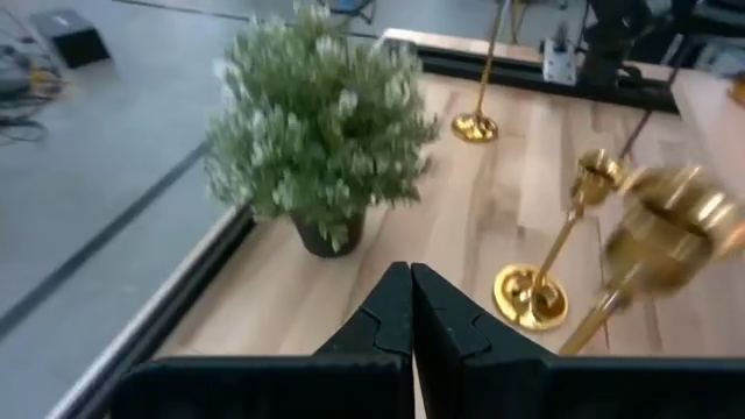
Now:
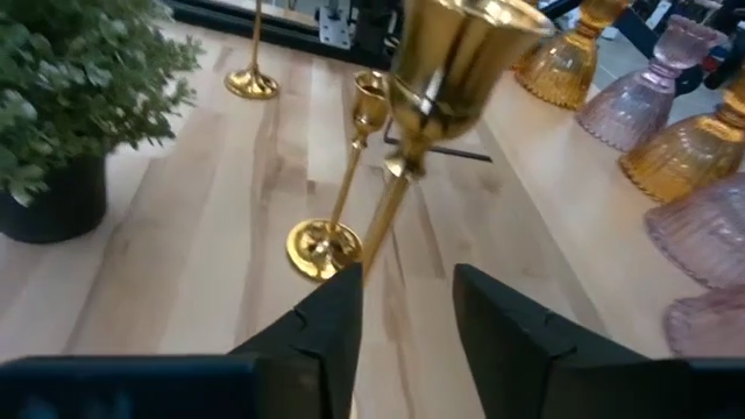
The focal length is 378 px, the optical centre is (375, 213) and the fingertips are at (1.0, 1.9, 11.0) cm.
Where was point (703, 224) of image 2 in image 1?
out of view
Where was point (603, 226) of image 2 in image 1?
out of view
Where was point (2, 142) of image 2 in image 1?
[328, 207]
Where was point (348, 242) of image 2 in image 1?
[553, 296]
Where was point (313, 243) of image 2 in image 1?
[517, 289]
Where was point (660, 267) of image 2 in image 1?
out of view
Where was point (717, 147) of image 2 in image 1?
out of view
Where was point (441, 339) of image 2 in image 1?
out of view
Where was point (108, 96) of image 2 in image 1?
[383, 175]
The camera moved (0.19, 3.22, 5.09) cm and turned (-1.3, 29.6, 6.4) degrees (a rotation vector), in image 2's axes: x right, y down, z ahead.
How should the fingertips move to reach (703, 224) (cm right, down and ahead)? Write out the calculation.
In image 1: out of view, so can't triangulate
Depth ≈ 20.3 cm
Right of the camera ≈ 17.9 cm
Down from the camera ≈ 0.6 cm
From the fingertips = (right, down, depth) - fingertips = (17.9, 0.6, 20.3) - (1.0, 1.9, 11.0) = (16.9, -1.3, 9.3) cm
Would closing now pinch that exact spot? no
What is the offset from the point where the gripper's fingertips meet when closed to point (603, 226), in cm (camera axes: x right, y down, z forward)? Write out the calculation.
In image 1: out of view, so can't triangulate
Depth ≈ 20.5 cm
Right of the camera = (x - centre x) * depth / focal length = (603 - 375) * 20.5 / 378 = 12.4 cm
Down from the camera = (y - centre y) * depth / focal length = (226 - 213) * 20.5 / 378 = 0.7 cm
From the fingertips = (right, down, depth) - fingertips = (12.4, 0.7, 20.5) - (1.0, 1.9, 11.0) = (11.4, -1.2, 9.5) cm
Would closing now pinch that exact spot? no
